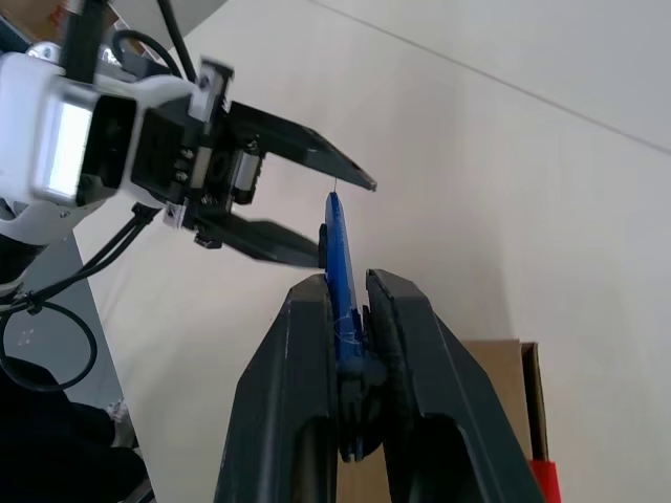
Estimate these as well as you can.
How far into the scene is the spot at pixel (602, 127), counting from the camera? It's 10.9 in away.
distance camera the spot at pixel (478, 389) 2.4 in.
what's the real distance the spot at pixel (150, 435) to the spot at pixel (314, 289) Around 10.9 in, point to point.
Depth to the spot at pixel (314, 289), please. About 3.2 in.
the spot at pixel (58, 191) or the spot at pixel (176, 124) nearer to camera Should be the spot at pixel (58, 191).
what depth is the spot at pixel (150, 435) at The spot at pixel (150, 435) sits about 11.6 in away.
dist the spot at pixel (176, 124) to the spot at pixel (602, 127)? The distance is about 10.6 in.
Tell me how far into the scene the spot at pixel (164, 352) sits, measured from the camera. It's roughly 12.9 in from the lens.
